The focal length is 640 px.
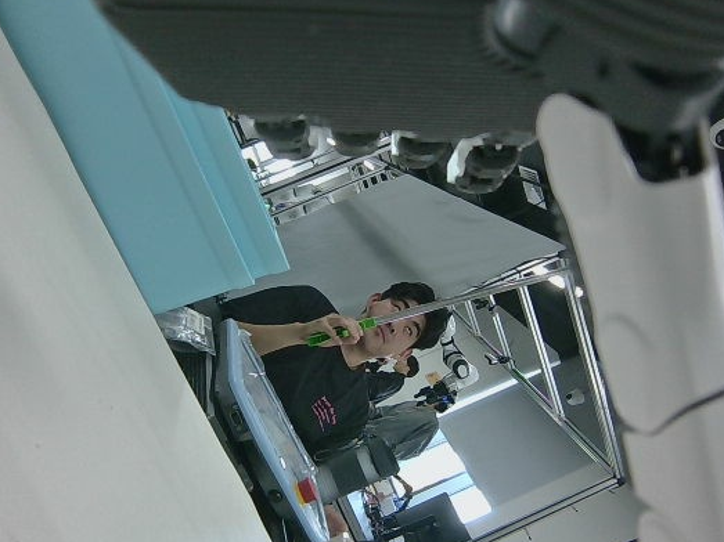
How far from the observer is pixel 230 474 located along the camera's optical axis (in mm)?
552

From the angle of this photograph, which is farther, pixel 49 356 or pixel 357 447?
pixel 357 447

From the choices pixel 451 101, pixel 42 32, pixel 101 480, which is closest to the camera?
pixel 451 101

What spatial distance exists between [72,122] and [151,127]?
0.190 feet

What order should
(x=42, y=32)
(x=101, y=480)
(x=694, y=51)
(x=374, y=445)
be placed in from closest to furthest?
(x=694, y=51) < (x=101, y=480) < (x=42, y=32) < (x=374, y=445)

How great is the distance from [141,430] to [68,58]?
0.279 meters

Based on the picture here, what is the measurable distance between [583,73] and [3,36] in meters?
0.489

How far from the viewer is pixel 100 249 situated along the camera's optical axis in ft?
1.527

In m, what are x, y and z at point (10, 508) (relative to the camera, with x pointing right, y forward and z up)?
(-0.129, 0.231, -0.087)

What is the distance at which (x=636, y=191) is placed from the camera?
0.243 feet

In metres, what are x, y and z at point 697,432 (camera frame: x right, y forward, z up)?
(0.042, 0.080, -0.020)

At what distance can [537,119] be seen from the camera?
8.6 cm

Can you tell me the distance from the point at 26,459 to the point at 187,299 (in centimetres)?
28.1

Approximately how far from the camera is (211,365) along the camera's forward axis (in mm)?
763

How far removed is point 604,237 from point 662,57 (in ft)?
0.073

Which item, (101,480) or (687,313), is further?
(101,480)

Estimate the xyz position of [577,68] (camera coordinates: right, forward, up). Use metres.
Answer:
(0.024, 0.073, 0.023)

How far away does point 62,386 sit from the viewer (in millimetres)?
314

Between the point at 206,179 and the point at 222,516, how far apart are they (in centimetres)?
26.3

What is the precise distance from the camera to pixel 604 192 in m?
0.076

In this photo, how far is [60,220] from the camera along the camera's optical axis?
0.408m

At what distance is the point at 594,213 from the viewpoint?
7.8cm

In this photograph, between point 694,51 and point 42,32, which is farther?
point 42,32
